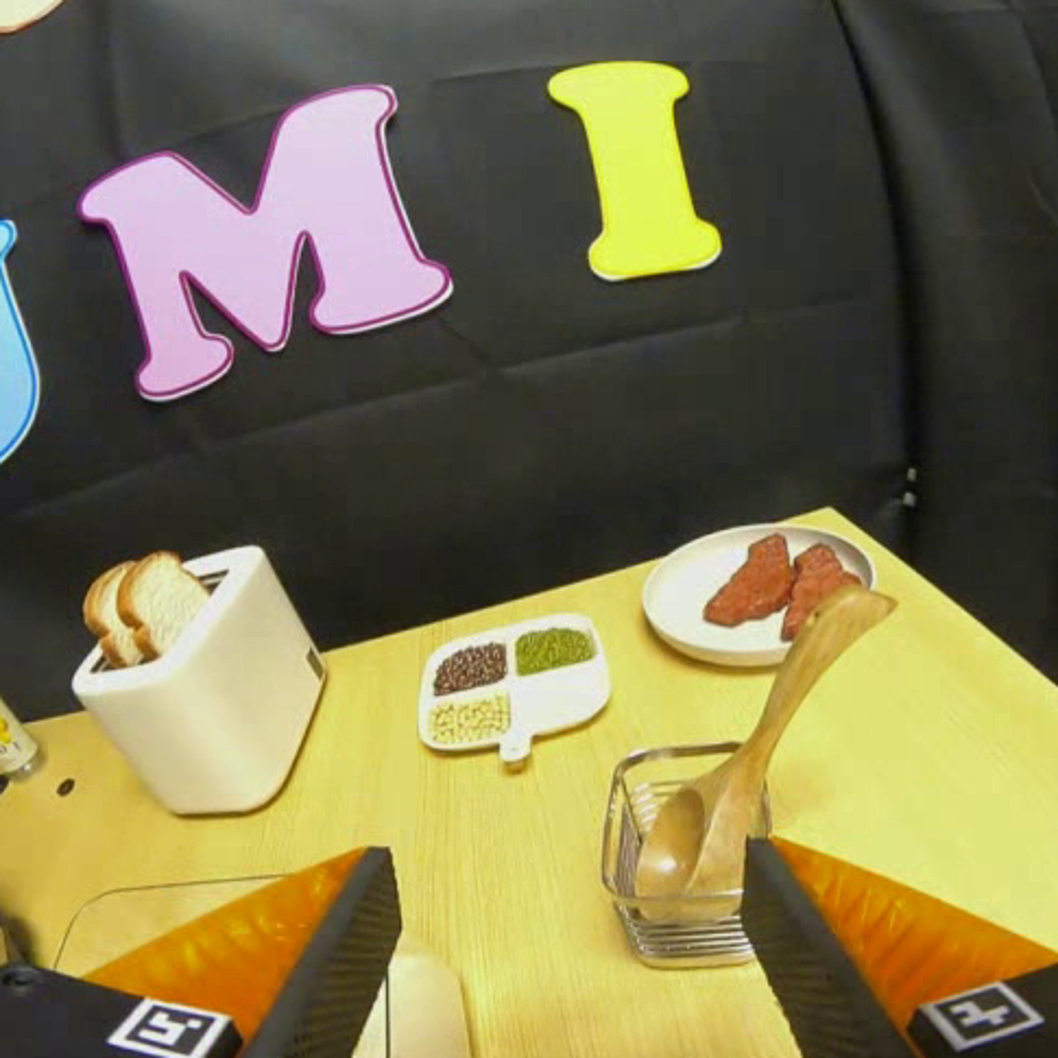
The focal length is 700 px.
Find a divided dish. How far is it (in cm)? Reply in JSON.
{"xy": [513, 686], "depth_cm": 54.9}
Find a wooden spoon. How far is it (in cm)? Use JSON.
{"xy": [764, 729], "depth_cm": 28.4}
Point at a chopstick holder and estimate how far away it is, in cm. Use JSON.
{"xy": [694, 943], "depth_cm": 28.0}
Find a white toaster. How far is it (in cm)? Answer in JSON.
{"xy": [208, 696], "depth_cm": 44.3}
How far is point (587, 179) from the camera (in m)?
0.66
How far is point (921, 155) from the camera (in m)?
0.69
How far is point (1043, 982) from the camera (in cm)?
5.9
